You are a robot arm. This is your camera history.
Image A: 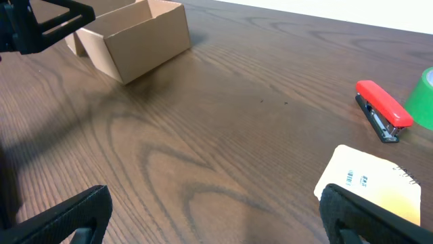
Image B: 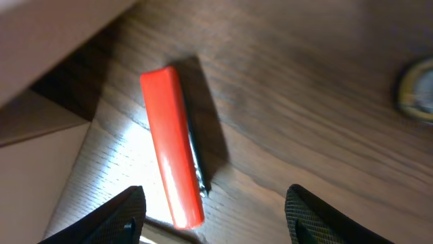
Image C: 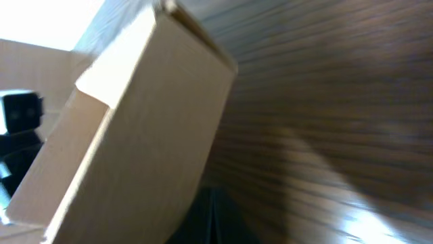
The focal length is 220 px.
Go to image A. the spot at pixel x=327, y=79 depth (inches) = 15.1
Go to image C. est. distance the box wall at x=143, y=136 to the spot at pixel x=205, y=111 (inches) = 1.0
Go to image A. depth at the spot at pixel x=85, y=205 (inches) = 3.1
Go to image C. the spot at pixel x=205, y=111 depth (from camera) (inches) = 3.3
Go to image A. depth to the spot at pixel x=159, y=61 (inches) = 19.0
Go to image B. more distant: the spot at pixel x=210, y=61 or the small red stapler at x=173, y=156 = spot at pixel x=210, y=61
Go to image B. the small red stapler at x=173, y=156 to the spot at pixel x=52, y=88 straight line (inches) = 4.7
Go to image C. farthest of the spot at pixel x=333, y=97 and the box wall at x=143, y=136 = spot at pixel x=333, y=97
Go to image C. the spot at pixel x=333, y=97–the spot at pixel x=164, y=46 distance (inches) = 3.2
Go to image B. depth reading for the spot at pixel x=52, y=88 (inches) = 6.8
